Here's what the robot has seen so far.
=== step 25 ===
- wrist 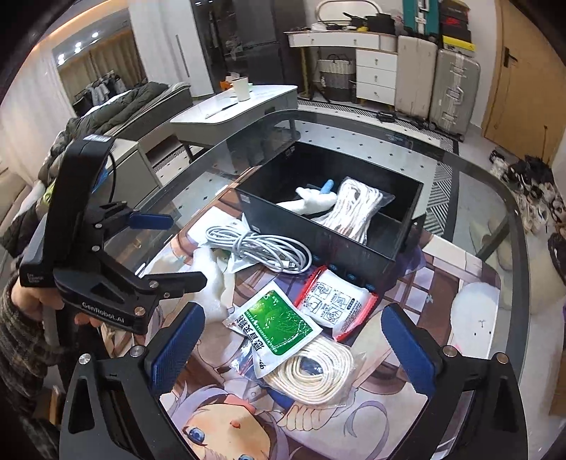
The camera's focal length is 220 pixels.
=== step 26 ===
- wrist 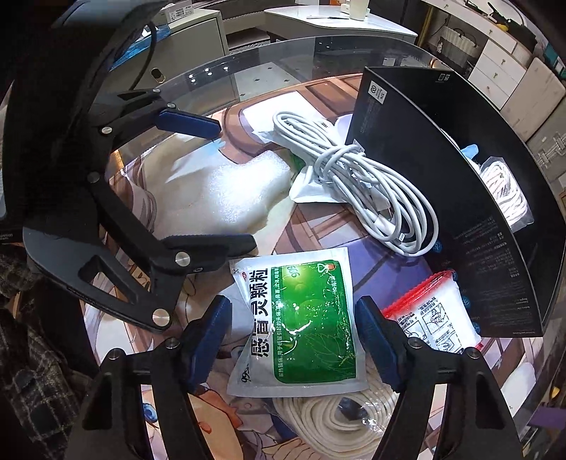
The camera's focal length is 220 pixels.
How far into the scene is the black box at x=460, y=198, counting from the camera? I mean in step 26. 3.2 in
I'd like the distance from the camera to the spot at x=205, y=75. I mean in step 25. 82.9 in
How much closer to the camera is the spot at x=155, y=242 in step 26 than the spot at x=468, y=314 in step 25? 4.0 in
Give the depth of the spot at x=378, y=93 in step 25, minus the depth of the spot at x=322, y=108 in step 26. 47.2 in
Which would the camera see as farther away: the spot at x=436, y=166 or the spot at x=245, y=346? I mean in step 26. the spot at x=245, y=346
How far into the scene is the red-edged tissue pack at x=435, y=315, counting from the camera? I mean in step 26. 3.8 in
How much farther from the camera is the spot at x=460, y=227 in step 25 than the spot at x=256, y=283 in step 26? 21.7 in
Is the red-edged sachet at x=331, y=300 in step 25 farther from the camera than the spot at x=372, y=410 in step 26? yes
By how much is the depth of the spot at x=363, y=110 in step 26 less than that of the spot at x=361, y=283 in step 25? 3.8 in
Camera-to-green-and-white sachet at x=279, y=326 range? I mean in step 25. 7.5 in
